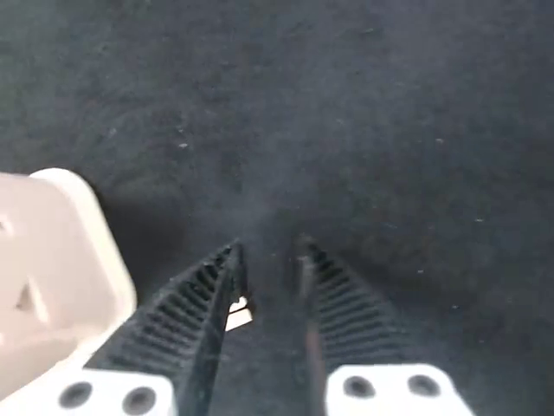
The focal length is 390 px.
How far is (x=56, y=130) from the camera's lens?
0.162 metres

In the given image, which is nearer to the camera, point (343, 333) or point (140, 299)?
point (343, 333)

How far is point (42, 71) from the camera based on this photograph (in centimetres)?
16.3

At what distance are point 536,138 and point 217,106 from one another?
0.111 m

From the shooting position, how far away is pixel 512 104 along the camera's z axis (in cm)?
13.2

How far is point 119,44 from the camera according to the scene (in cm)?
15.7

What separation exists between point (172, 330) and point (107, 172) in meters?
0.088

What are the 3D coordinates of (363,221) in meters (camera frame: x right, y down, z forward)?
(0.033, 0.007, 0.140)

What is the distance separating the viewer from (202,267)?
11.4cm

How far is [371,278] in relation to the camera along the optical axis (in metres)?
0.140

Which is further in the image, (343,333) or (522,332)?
(522,332)

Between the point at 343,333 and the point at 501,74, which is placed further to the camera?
the point at 501,74

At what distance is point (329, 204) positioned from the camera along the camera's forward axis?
0.142 m

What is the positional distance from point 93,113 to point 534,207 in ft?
0.545

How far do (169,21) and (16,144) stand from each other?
8.2cm

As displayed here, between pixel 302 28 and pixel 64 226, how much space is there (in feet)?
0.361

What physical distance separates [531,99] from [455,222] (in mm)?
48

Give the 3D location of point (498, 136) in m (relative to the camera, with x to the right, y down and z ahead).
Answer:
(0.076, -0.022, 0.133)

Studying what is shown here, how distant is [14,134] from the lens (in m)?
0.165

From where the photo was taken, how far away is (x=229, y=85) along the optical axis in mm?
149

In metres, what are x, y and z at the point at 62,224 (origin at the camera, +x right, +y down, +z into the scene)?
(-0.072, 0.007, 0.136)
